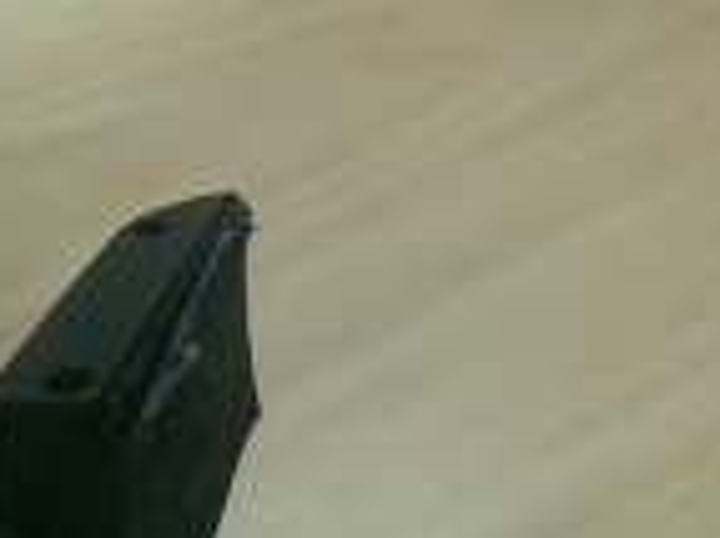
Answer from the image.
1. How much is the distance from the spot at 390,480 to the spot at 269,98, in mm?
Approximately 88 mm.
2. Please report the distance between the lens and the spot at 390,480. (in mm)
190 mm or so.
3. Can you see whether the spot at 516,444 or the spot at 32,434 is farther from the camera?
The spot at 516,444 is deeper.
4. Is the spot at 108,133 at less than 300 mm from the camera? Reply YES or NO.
YES
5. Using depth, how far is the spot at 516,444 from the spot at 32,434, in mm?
Around 137 mm, point to point.
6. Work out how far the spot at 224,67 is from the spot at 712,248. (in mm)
About 111 mm apart.
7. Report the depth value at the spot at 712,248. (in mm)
That's 226 mm.
